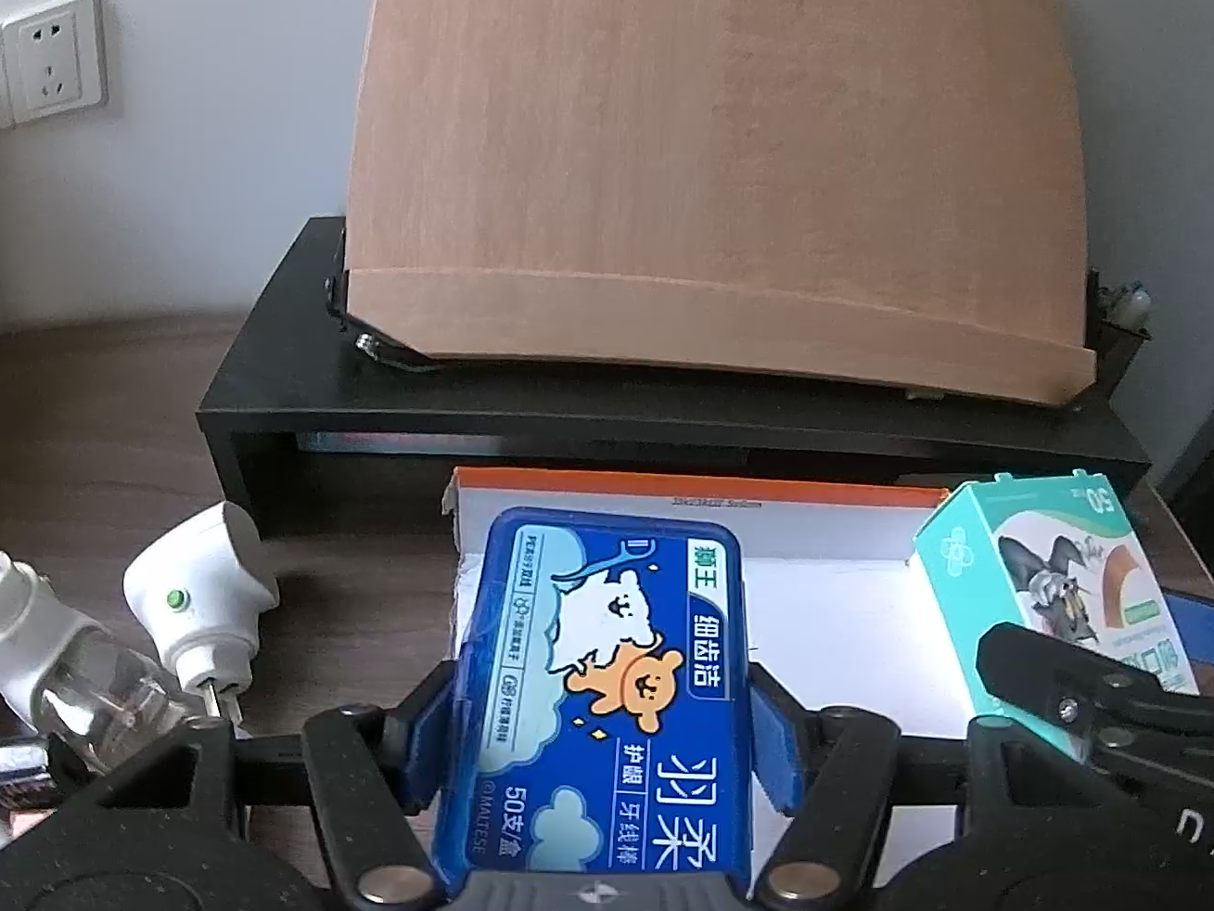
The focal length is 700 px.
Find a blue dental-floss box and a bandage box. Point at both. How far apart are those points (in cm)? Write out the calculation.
Blue dental-floss box: pixel (603, 696), depth ≈ 12.9 cm
Bandage box: pixel (1046, 553), depth ≈ 15.7 cm
Offset across the image ≈ 12.0 cm
Depth offset = 15.7 - 12.9 = 2.8 cm
Straight-line distance = √(offset across the image² + depth offset²) = √(12.0² + 2.8²) = 12.3 cm
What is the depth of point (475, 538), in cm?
29.3
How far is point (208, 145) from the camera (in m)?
0.340
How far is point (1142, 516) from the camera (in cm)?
39.9
